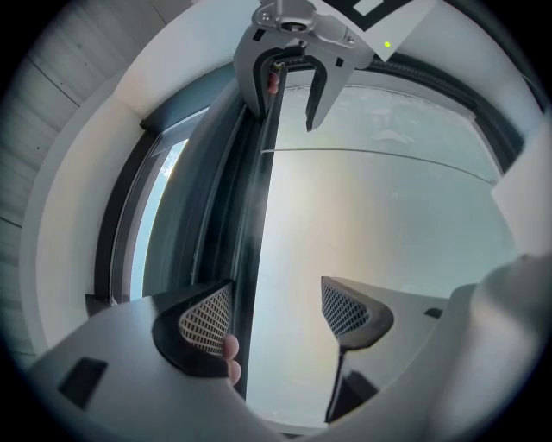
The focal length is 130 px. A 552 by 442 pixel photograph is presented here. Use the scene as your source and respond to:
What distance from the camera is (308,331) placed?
0.422 ft

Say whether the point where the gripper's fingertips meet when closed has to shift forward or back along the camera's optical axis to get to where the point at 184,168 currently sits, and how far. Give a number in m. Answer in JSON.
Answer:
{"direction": "back", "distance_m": 0.022}

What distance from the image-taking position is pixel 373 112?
201mm

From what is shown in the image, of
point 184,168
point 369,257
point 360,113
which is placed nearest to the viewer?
point 184,168

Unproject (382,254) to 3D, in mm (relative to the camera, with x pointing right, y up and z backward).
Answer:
(133, -45, -136)

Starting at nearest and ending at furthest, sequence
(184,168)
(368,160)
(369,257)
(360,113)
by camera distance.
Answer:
(184,168)
(369,257)
(368,160)
(360,113)

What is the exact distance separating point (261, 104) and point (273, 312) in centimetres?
24.7

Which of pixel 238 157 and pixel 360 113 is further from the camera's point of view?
pixel 360 113

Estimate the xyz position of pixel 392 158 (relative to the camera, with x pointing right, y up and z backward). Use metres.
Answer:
(0.194, 0.101, -0.164)

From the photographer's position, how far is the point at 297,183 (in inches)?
7.55

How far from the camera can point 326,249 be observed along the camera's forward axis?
0.15 metres

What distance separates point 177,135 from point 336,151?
658mm

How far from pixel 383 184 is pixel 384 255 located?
0.10 meters

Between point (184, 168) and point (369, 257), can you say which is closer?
point (184, 168)

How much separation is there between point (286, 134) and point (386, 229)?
0.776 feet

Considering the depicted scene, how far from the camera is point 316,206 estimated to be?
174mm

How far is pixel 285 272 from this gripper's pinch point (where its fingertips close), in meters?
0.05

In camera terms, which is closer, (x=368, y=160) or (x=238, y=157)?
(x=238, y=157)

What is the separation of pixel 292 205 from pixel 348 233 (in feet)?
0.27

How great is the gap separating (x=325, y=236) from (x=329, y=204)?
4.5 cm

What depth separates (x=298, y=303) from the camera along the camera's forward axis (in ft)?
0.47

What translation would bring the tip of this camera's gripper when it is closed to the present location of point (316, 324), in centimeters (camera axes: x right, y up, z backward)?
(4.0, -7.5, -2.0)

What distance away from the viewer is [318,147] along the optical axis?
0.20 meters

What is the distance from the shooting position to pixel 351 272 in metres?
0.14

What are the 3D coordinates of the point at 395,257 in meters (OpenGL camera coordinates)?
(0.151, -0.050, -0.129)

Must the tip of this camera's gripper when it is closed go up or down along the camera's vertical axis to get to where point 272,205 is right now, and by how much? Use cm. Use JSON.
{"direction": "up", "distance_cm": 7.2}

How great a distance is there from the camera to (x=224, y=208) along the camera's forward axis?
9.9cm
